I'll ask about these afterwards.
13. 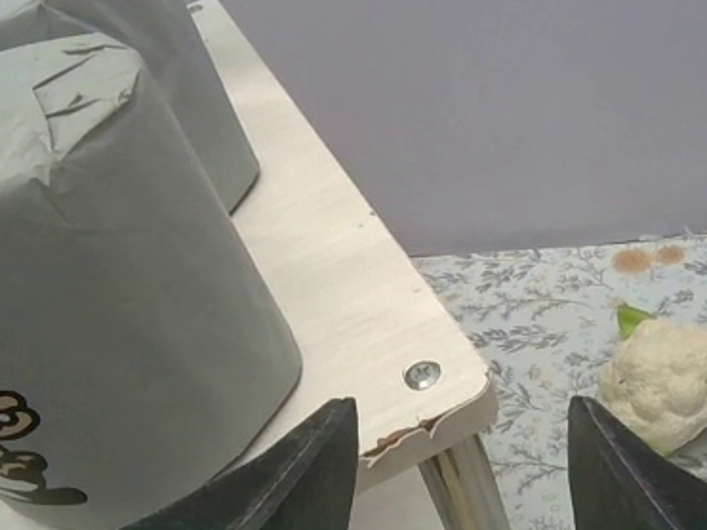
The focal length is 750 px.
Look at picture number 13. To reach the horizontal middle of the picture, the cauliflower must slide left.
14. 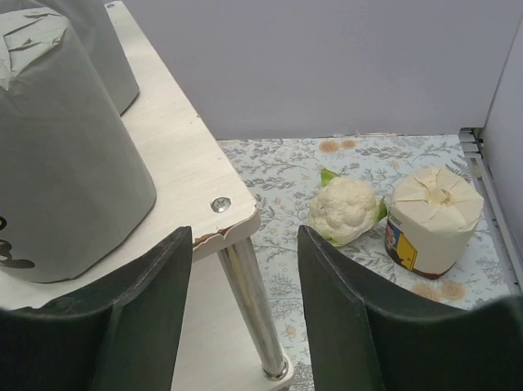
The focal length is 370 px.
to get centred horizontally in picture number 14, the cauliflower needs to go left.
